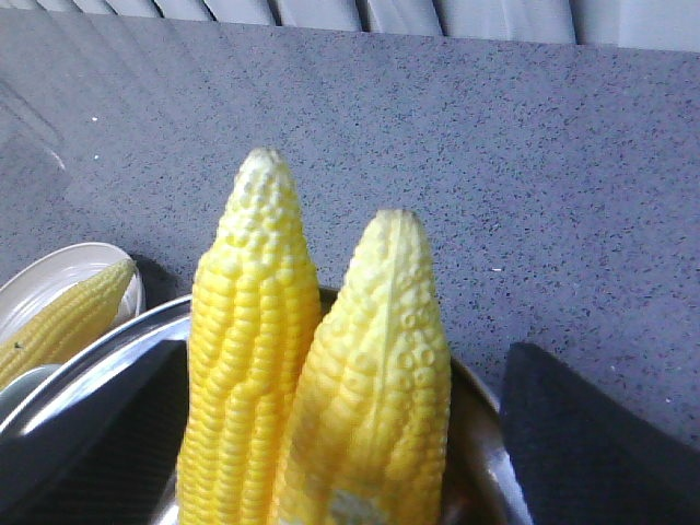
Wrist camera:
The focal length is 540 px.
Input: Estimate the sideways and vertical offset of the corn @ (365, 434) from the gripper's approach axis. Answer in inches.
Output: It's 0.1 inches to the right and 0.9 inches down in the gripper's frame.
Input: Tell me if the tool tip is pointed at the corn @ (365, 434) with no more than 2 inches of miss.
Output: Yep
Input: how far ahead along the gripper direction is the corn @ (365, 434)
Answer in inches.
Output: The corn @ (365, 434) is 0.4 inches ahead.
